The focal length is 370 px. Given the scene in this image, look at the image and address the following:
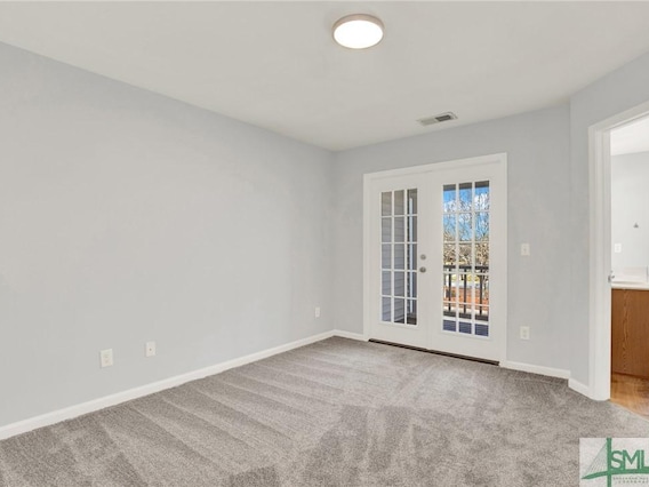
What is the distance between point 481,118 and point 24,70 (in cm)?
373

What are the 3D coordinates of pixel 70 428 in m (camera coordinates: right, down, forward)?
(-1.67, 1.21, 2.44)

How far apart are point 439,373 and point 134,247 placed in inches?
114

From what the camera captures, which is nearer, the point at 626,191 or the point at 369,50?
the point at 369,50

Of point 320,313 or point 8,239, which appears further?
point 320,313

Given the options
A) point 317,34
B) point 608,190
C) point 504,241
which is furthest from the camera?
point 504,241

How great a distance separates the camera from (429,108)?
3.36 metres

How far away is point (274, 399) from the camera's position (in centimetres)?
286

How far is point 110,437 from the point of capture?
2.33 meters

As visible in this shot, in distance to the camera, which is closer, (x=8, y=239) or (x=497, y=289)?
(x=8, y=239)

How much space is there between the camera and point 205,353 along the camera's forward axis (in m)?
3.41

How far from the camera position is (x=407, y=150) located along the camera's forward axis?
4286 mm

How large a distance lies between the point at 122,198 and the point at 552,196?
370cm

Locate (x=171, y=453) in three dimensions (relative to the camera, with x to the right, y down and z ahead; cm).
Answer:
(-89, 122, 215)

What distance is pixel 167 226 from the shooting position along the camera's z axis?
10.3 feet

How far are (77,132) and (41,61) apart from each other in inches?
18.6

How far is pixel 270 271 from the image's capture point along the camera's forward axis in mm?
4040

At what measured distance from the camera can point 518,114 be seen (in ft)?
11.5

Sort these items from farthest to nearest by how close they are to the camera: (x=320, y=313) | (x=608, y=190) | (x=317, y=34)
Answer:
(x=320, y=313)
(x=608, y=190)
(x=317, y=34)

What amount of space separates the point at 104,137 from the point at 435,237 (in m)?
3.29

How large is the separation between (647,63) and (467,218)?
1.87 metres

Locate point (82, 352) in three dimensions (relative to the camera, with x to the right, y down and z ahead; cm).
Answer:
(-173, 78, 265)

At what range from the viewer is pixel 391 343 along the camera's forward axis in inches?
174
